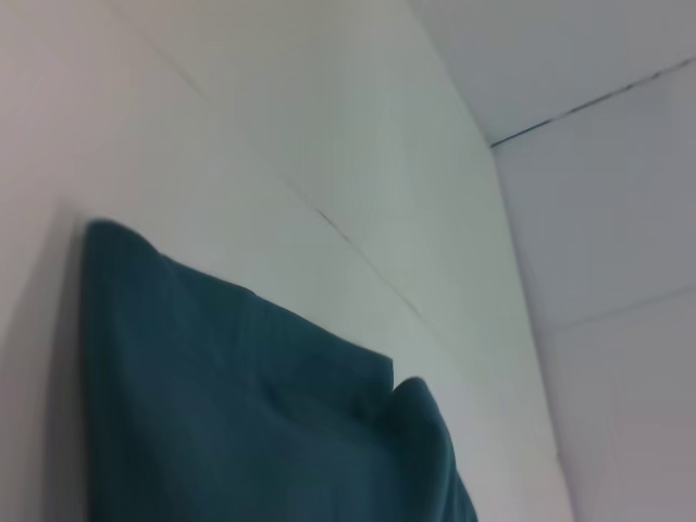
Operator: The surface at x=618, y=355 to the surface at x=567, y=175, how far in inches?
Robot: It comes to 12.4in.
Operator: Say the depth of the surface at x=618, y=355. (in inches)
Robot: It's 35.7in away.
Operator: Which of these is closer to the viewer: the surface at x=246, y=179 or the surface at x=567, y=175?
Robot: The closer one is the surface at x=246, y=179.
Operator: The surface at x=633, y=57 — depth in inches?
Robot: Somewhere near 40.5in.
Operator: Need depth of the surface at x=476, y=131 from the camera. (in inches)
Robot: It's roughly 44.2in from the lens.
